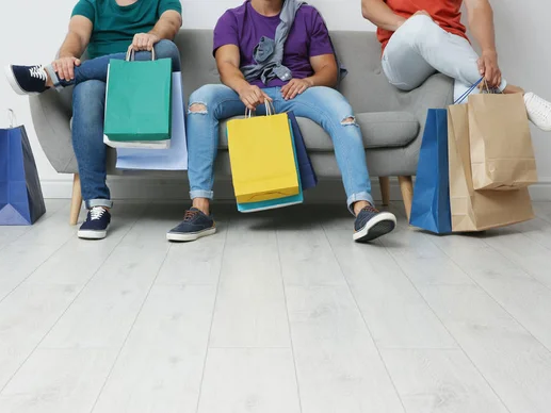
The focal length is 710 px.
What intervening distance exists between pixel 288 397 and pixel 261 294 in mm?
571

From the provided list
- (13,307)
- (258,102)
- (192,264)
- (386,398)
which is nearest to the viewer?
(386,398)

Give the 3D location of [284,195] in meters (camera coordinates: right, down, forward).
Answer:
(0.03, -0.04, 2.34)

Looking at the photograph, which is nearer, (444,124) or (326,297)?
(326,297)

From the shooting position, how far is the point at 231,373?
1271 millimetres

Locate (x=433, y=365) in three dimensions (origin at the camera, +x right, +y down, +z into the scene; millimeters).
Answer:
(292, 295, 1312)

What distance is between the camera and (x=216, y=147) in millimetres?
2425

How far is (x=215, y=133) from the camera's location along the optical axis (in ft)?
7.90

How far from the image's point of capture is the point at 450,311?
162cm

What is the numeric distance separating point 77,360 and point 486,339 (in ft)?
2.67

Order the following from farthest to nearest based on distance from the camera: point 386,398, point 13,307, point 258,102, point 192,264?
point 258,102 > point 192,264 > point 13,307 > point 386,398

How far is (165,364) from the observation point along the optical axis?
4.29ft

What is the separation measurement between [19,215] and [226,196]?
946 mm

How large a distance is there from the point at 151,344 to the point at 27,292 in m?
0.50

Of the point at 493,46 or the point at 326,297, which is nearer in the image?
the point at 326,297

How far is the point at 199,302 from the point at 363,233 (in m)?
0.72

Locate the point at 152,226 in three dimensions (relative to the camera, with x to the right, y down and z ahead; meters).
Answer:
(-0.45, 0.07, 2.58)

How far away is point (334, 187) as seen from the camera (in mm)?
3189

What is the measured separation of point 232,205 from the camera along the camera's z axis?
3.08 metres

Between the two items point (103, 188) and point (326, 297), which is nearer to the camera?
point (326, 297)

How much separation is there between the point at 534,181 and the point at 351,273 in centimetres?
76

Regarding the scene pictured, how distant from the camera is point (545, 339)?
146 cm

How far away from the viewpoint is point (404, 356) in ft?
4.45
